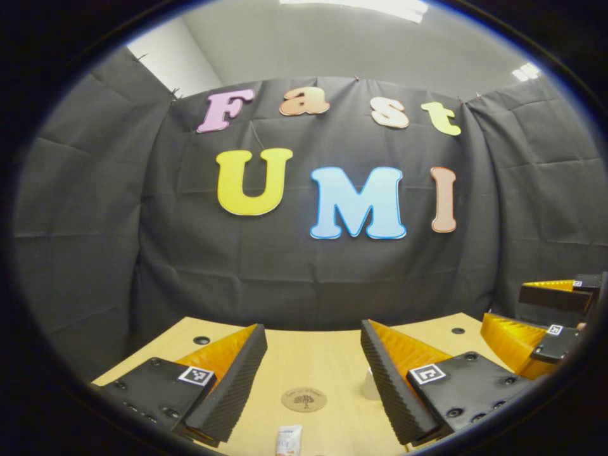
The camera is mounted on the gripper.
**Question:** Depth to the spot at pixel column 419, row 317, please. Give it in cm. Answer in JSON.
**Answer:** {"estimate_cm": 78.7}

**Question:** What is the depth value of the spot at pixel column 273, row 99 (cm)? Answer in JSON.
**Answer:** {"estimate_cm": 89.3}

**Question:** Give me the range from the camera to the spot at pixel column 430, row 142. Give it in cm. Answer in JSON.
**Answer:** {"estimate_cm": 82.5}

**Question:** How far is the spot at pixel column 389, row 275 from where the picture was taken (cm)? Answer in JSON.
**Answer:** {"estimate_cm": 81.8}

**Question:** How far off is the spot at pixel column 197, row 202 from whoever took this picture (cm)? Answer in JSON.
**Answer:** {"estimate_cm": 86.8}

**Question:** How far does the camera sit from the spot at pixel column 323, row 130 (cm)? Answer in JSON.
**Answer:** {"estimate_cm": 87.5}

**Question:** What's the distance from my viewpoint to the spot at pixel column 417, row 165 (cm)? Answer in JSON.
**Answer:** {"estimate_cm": 82.9}

